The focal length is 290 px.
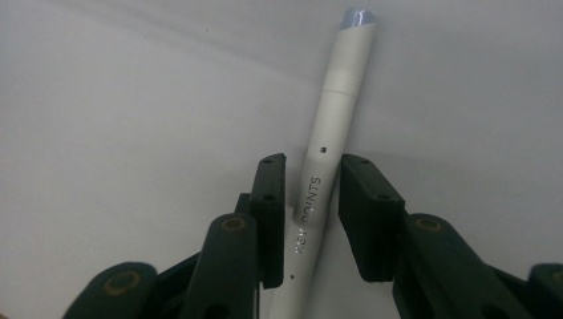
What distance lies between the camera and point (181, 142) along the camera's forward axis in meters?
0.12

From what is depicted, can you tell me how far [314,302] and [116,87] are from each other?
0.403 feet

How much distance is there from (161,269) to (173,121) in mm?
65

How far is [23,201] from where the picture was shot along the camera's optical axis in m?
0.13

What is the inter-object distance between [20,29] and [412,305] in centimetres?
17.9

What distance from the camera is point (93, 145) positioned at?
4.96 inches

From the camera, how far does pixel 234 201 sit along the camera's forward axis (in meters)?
0.12

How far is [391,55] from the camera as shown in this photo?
0.10m

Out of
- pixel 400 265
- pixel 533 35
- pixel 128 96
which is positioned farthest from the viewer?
pixel 128 96

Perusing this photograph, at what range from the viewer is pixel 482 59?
101mm

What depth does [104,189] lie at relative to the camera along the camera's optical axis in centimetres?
12.7

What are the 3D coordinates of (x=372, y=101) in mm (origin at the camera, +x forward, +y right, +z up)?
(108, 34, 22)

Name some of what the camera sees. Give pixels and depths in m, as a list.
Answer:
- white pen [325, 153]: 0.092 m

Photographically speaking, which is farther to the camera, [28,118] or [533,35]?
[28,118]

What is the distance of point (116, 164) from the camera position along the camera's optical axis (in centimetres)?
12.5

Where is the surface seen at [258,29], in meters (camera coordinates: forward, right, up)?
(0.112, -0.009, 0.050)

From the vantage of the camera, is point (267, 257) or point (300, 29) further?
point (300, 29)

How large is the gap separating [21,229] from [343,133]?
0.15 metres
